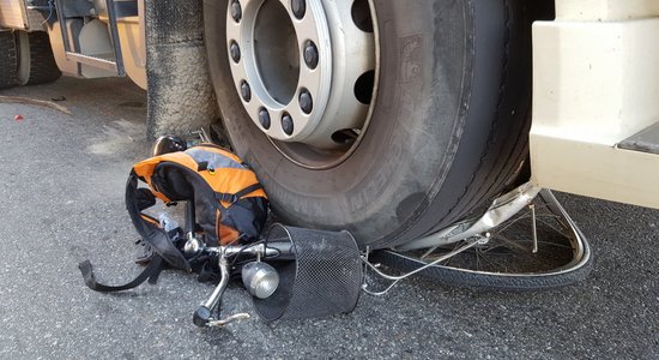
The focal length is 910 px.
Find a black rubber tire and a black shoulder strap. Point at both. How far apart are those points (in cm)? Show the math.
Black rubber tire: pixel (487, 279), depth ≈ 208.0 cm
Black shoulder strap: pixel (131, 285), depth ≈ 219.7 cm
Difference across the image ≈ 84.3 cm
Depth difference = 219.7 - 208.0 = 11.7 cm
Straight-line distance = √(difference across the image² + depth difference²) = √(84.3² + 11.7²) = 85.1 cm
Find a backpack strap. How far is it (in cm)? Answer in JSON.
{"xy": [147, 237], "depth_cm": 230.8}
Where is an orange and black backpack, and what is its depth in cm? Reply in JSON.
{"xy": [209, 197], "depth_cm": 231.8}
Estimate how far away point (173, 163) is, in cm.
232.9
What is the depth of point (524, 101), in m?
1.91
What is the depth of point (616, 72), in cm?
168.3
